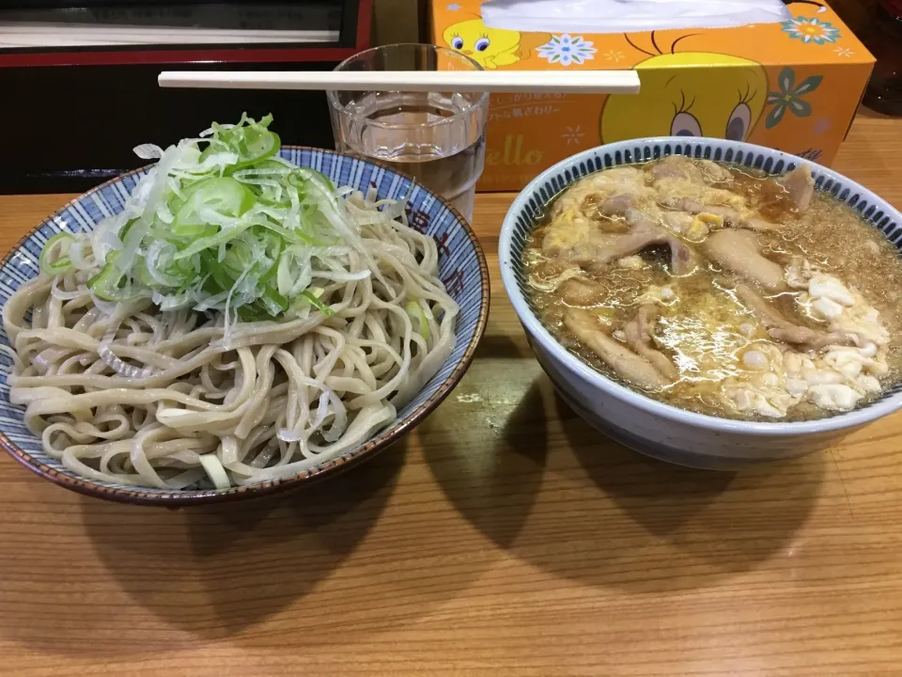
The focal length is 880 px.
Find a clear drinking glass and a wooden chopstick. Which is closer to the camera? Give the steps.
Clear drinking glass: pixel (416, 123), depth ≈ 43.7 cm
Wooden chopstick: pixel (413, 78), depth ≈ 36.5 cm
Comparison: 36.5 < 43.7
Closer to the camera: wooden chopstick
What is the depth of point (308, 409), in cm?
32.4
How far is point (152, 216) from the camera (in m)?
0.327
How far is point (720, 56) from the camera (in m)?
0.426
